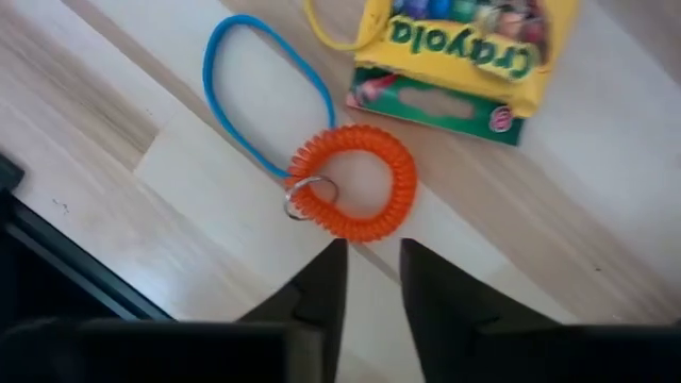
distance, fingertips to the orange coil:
0.05 m
